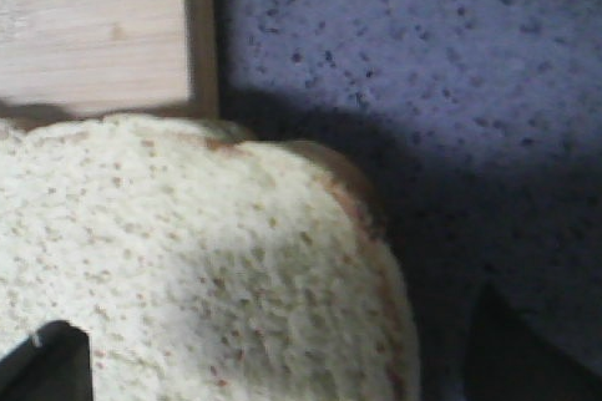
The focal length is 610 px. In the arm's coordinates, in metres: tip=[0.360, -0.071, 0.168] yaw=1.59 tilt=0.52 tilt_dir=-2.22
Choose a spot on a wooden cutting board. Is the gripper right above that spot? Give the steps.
Wooden cutting board: pixel (79, 8)
Going straight down, the gripper lands at: (320, 327)
Error right in the picture ≈ -0.077 m
Error up in the picture ≈ 0.084 m
Picture right, in the arm's axes = (cos(yaw), sin(yaw)) = (cos(1.59), sin(1.59)) = (-0.019, 1.000)
Picture up, in the arm's axes = (-sin(yaw), cos(yaw)) = (-1.000, -0.019)
Move = error right * picture right + error up * picture up = -0.077 * (-0.019, 1.000) + 0.084 * (-1.000, -0.019) = (-0.083, -0.079) m
Goal = tip + move = (0.360, -0.071) + (-0.083, -0.079) = (0.277, -0.150) m
Distance to move = sqrt((-0.083)^2 + (-0.079)^2) = 0.115 m
Lined up (within 0.02 m)? 0.115 >= 0.02, so no
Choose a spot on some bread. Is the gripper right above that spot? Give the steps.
Bread: pixel (224, 268)
Going straight down, the gripper lands at: (320, 327)
Error right in the picture ≈ -0.024 m
Error up in the picture ≈ 0.012 m
Picture right, in the arm's axes = (cos(yaw), sin(yaw)) = (cos(1.59), sin(1.59)) = (-0.019, 1.000)
Picture up, in the arm's axes = (-sin(yaw), cos(yaw)) = (-1.000, -0.019)
Move = error right * picture right + error up * picture up = -0.024 * (-0.019, 1.000) + 0.012 * (-1.000, -0.019) = (-0.012, -0.024) m
Goal = tip + move = (0.360, -0.071) + (-0.012, -0.024) = (0.348, -0.095) m
Distance to move = sqrt((-0.012)^2 + (-0.024)^2) = 0.027 m
Lined up (within 0.02 m)? 0.027 >= 0.02, so no
